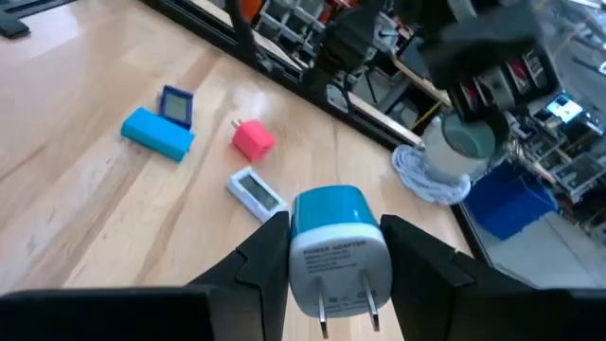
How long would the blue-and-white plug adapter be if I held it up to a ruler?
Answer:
roughly 42 mm
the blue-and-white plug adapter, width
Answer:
roughly 28 mm
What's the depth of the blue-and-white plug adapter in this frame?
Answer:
roughly 82 mm
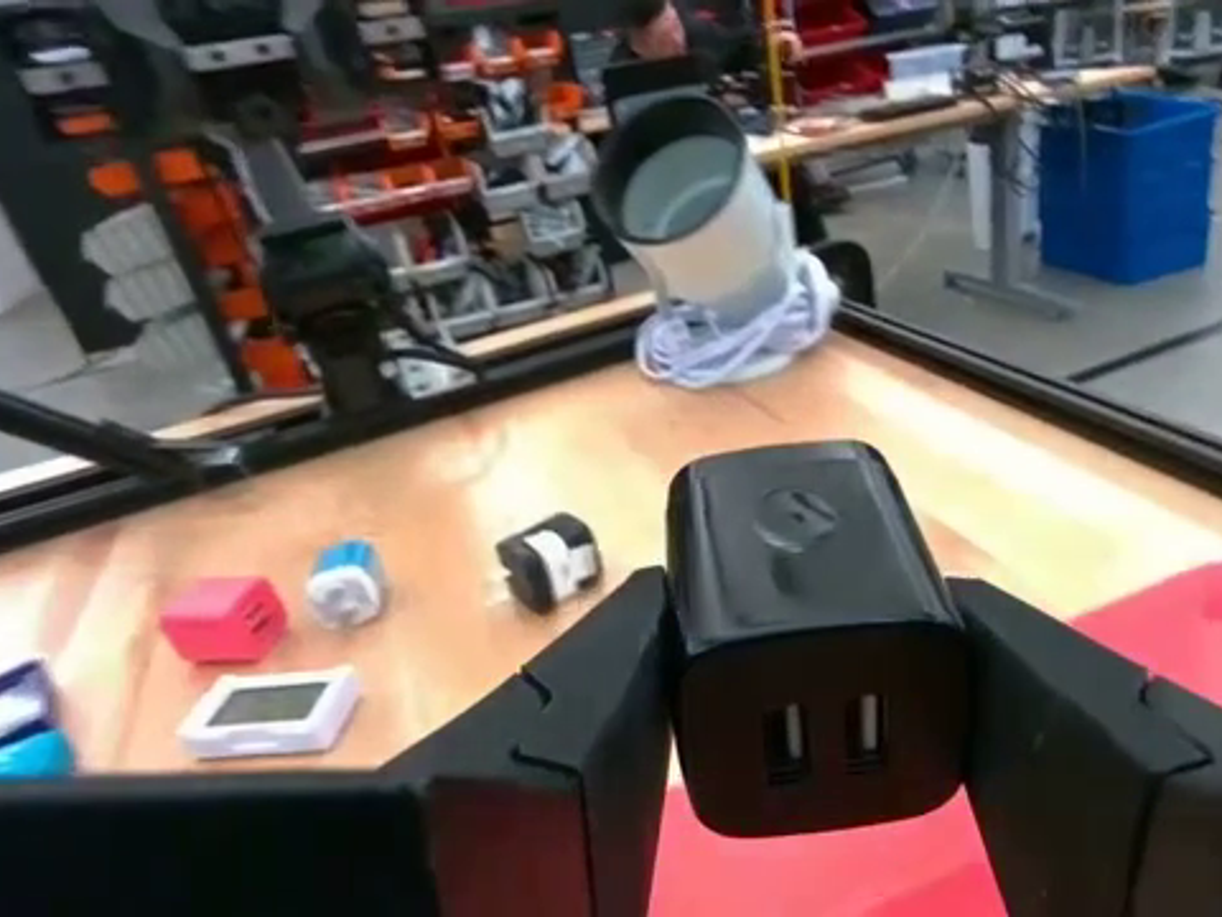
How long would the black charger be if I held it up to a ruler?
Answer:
roughly 48 mm
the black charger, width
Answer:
roughly 29 mm
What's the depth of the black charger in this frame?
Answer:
roughly 84 mm
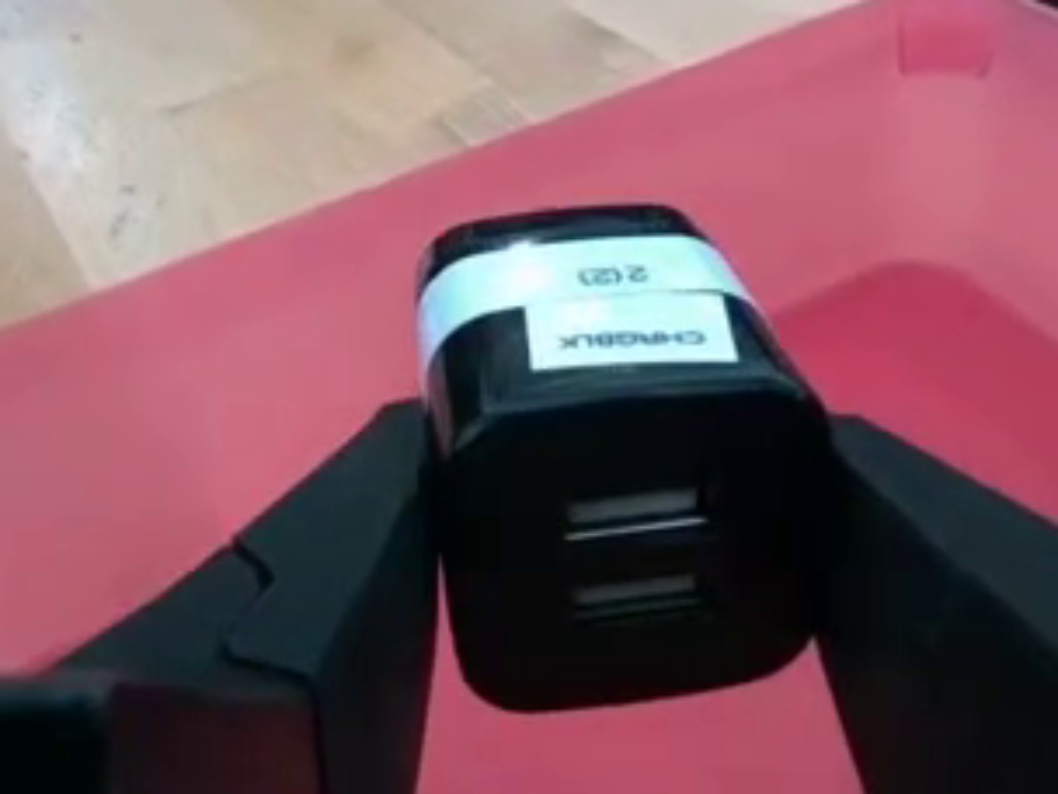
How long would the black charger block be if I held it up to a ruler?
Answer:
roughly 47 mm
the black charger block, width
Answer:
roughly 32 mm
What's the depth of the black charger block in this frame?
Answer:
roughly 91 mm
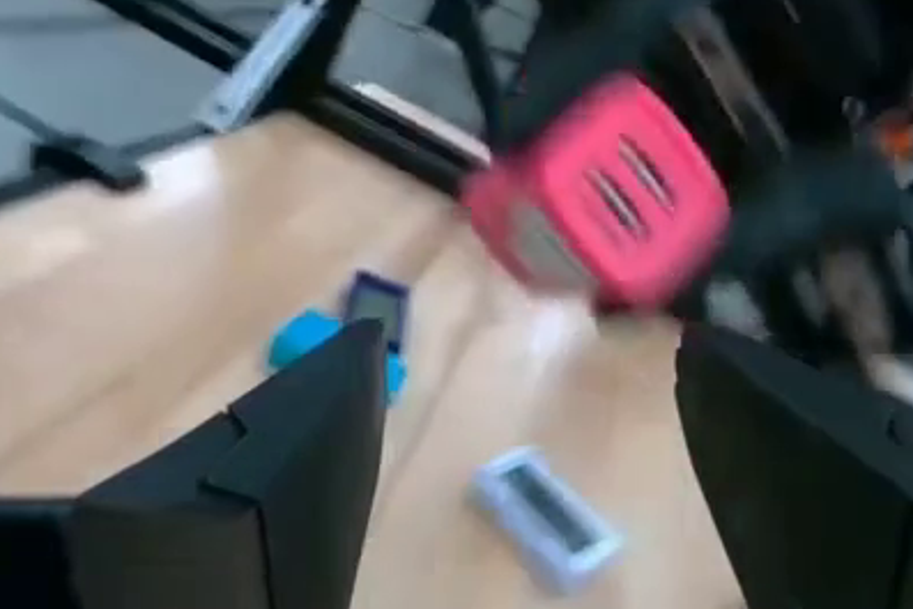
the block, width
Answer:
roughly 44 mm
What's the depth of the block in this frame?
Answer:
roughly 137 mm
